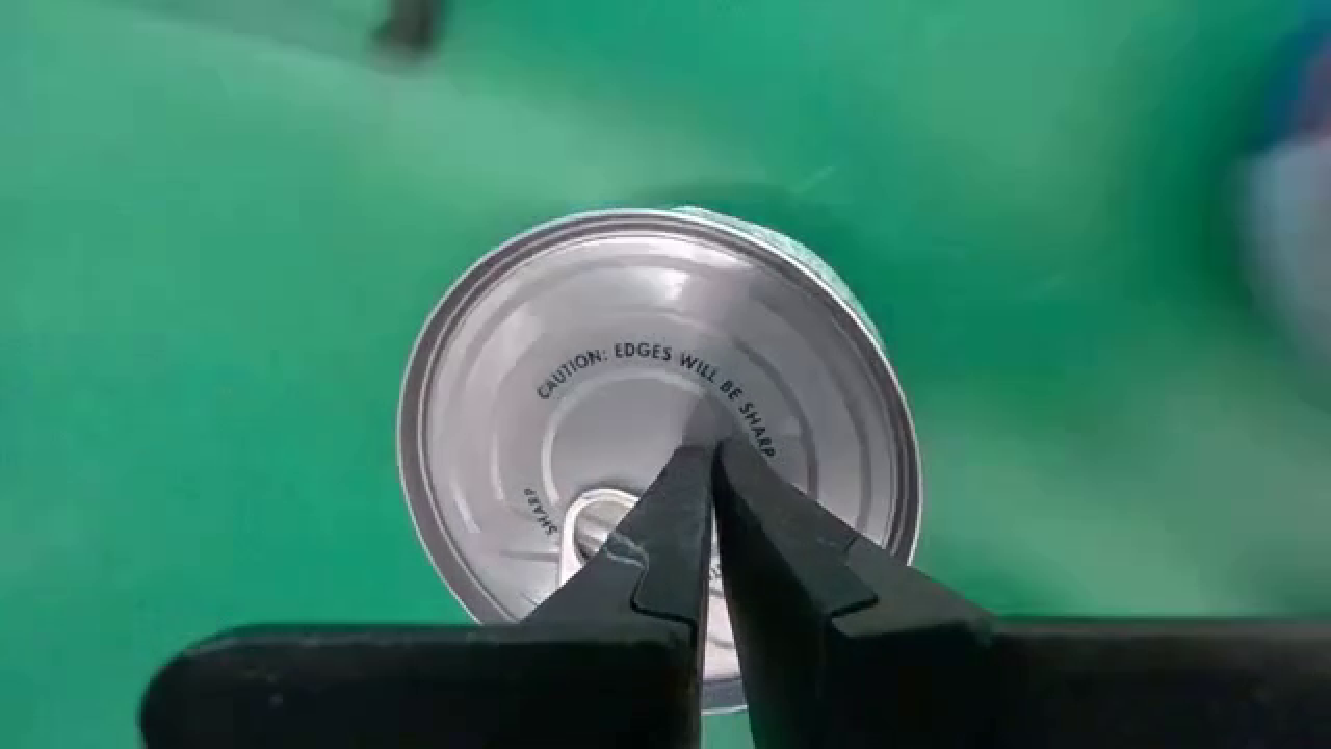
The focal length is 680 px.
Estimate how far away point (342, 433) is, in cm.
12.2
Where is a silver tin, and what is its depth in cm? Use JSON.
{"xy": [649, 331], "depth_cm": 10.7}
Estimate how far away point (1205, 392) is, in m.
0.11
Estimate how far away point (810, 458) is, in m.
0.11
